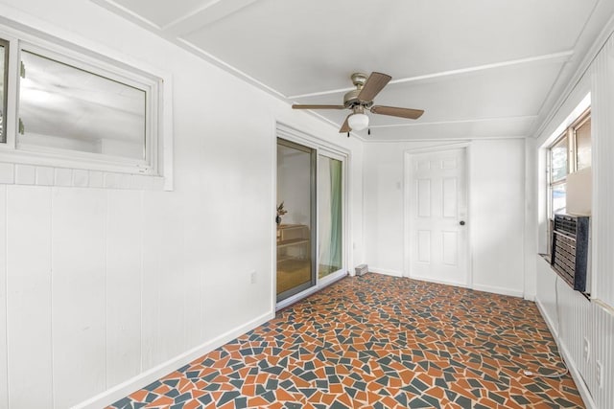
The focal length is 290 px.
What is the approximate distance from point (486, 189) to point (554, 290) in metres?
1.75

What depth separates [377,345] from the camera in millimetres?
2502

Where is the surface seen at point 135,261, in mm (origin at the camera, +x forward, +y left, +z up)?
(1848, 1105, -365)

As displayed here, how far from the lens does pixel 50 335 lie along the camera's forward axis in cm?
150

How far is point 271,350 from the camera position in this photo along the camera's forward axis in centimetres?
242

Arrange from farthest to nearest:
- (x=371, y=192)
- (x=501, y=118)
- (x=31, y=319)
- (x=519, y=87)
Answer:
(x=371, y=192) → (x=501, y=118) → (x=519, y=87) → (x=31, y=319)

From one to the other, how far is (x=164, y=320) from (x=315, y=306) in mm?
1841

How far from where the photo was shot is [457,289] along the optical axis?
4113 mm

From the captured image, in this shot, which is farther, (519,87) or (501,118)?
(501,118)

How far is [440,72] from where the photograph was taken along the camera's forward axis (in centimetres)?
229

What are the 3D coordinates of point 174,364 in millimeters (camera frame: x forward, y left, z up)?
(2076, 964, -1162)

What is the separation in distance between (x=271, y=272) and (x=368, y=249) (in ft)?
8.31

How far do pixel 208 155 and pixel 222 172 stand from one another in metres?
0.19

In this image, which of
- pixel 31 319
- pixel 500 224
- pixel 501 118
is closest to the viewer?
pixel 31 319

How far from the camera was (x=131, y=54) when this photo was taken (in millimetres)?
1817

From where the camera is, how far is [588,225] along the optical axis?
72.6 inches

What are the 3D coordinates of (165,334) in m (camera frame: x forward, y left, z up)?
(2.03, 1.00, -0.92)

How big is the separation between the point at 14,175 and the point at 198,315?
1.44 meters

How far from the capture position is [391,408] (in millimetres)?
1748

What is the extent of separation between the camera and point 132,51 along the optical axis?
182cm

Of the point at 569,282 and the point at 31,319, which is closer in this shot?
the point at 31,319

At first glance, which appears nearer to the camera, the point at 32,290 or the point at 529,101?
the point at 32,290

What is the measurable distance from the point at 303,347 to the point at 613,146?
2.45 meters
